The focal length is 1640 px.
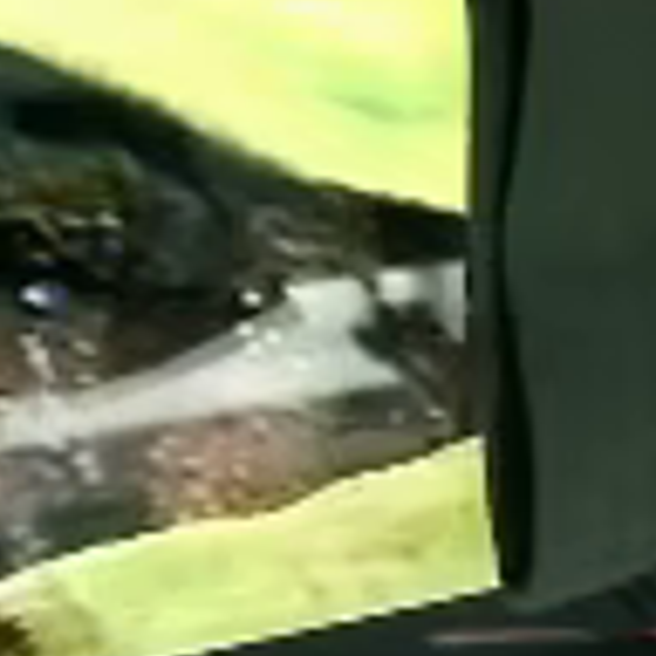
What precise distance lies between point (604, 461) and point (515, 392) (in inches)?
0.75

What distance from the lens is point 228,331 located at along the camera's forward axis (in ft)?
0.704

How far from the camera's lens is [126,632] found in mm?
223

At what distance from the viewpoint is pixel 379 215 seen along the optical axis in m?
0.216

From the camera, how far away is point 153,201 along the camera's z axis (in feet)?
0.676

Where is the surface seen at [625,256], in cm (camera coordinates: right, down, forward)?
(4.2, -1.0, 23.0)

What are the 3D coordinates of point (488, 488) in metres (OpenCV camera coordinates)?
(0.023, 0.023, 0.234)

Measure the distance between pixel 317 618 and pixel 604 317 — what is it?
0.059 metres

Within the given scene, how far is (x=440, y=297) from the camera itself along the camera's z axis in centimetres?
22.3

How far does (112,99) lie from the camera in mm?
201

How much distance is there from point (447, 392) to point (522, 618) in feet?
0.134

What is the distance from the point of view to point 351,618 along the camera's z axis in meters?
0.234

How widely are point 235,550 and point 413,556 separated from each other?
0.088 feet

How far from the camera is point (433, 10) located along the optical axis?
0.210 metres

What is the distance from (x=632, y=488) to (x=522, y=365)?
0.029 metres

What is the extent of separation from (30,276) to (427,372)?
56mm

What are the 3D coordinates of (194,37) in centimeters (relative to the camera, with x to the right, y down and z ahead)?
(-1.6, -3.5, 20.1)

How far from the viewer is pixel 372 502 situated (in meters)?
0.230
